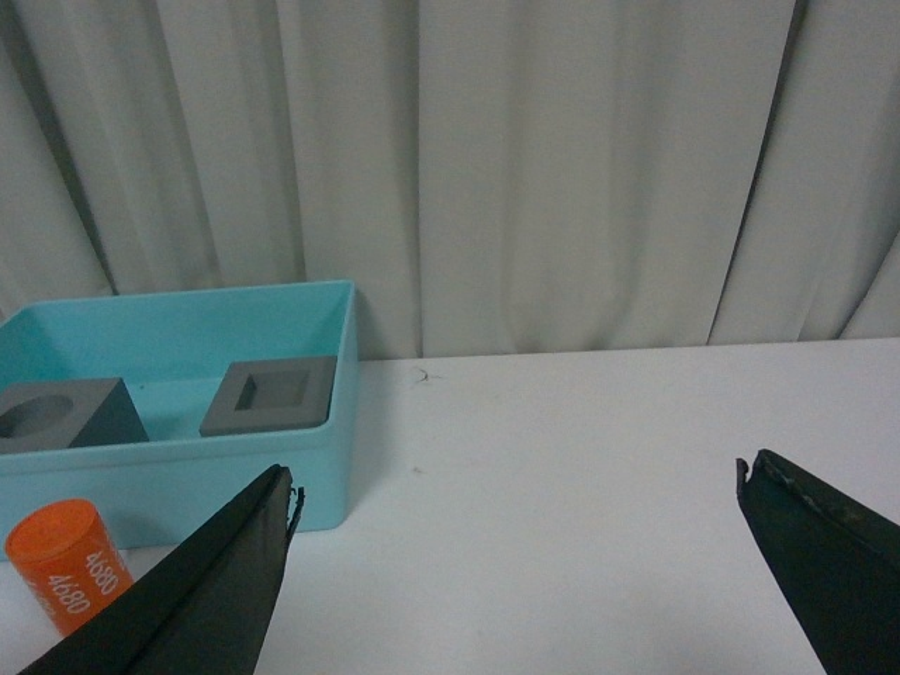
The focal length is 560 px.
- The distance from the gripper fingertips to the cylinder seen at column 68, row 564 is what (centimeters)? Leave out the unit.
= 32.9
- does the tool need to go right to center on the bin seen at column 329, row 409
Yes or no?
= No
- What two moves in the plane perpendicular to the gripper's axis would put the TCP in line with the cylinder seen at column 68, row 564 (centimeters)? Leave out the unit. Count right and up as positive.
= (-22.6, -19.7)
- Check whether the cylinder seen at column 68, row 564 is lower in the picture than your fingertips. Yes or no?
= Yes
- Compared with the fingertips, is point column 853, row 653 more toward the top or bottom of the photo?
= Bottom
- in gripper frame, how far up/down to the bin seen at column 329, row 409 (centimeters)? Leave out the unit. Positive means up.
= -16.2
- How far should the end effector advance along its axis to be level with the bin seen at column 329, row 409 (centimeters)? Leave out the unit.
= 23.5
